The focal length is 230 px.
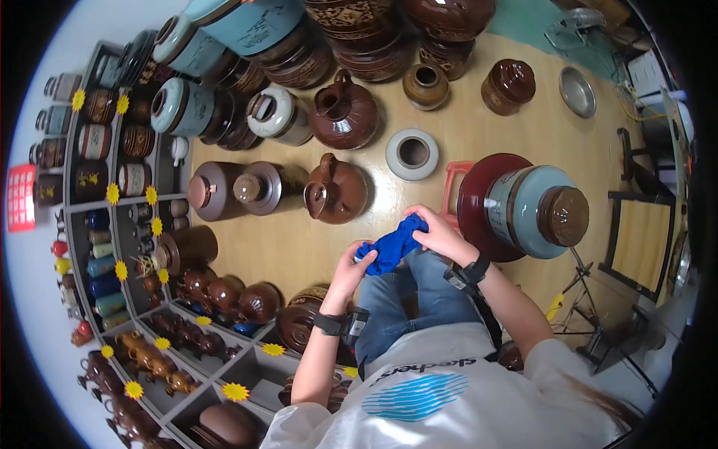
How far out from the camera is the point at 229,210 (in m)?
1.035

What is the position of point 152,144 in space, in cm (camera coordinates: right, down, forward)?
(-144.7, -51.6, 108.6)

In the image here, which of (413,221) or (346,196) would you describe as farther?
(346,196)

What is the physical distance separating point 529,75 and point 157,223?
2386mm

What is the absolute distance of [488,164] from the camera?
648 mm

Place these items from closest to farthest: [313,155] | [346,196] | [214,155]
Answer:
[346,196] → [313,155] → [214,155]

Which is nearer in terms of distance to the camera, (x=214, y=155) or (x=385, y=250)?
(x=385, y=250)

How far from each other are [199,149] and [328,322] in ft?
5.924

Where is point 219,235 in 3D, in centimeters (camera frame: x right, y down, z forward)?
(-100.2, 13.7, 148.2)

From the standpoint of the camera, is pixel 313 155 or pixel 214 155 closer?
pixel 313 155

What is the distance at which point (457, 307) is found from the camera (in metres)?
0.463

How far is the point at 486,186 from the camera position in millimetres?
639

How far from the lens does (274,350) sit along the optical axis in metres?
1.055

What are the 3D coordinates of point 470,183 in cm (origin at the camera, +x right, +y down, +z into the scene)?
(37.6, -10.8, 68.5)

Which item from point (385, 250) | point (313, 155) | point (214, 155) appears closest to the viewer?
point (385, 250)

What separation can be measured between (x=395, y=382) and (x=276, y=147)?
1.345 m

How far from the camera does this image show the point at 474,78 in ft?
3.251

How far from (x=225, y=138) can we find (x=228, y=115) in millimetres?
136

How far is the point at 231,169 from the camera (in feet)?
3.438

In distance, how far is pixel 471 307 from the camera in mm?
452

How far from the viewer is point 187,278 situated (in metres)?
1.449

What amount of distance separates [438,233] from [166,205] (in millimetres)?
1897

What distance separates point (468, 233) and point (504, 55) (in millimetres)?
1159
